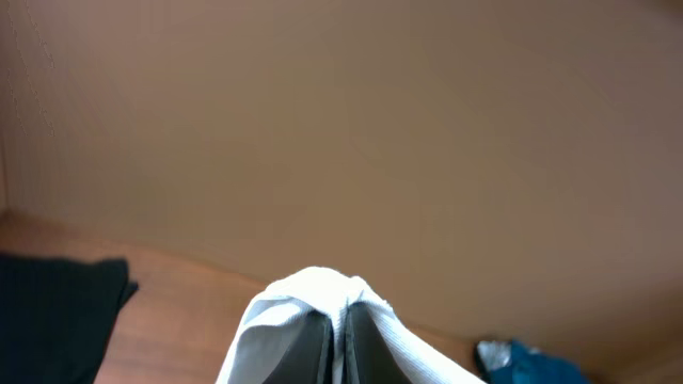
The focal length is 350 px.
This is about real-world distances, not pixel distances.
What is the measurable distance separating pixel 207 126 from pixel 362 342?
583mm

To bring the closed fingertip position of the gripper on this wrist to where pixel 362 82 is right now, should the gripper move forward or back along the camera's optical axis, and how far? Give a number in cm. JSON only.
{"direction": "forward", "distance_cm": 43.2}

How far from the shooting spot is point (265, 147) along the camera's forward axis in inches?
23.54

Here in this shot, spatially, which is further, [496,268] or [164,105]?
[496,268]

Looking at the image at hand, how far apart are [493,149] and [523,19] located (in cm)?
19.7

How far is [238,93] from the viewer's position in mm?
550

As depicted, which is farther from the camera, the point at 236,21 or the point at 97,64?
the point at 97,64

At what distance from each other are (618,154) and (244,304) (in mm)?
756

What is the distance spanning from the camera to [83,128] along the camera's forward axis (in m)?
0.597

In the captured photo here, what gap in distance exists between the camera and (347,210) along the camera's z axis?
66.1 centimetres

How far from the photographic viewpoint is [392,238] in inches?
27.28

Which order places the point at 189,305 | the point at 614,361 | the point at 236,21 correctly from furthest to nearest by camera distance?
the point at 614,361
the point at 189,305
the point at 236,21

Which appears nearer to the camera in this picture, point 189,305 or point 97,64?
point 97,64

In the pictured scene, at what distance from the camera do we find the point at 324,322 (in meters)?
0.077

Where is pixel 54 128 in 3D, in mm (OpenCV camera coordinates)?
(-503, -113, 599)

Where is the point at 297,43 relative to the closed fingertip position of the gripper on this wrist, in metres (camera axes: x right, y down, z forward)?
(-0.065, -0.252, 0.408)

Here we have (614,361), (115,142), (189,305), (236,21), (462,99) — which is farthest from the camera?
(614,361)

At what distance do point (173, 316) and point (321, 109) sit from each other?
0.481 meters

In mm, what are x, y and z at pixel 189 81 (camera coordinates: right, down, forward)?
(-242, -176, 545)

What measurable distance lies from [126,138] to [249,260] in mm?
335

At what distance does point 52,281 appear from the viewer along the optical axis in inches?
24.55

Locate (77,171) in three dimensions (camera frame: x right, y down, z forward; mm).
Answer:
(-500, -41, 647)

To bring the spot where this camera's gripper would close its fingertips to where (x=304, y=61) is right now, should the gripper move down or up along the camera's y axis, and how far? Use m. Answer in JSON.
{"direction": "up", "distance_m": 0.231}

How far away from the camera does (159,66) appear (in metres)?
0.534

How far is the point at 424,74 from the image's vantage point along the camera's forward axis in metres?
0.516

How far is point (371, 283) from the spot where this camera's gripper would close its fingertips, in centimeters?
69.8

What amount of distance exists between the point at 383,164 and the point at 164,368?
50.6 centimetres
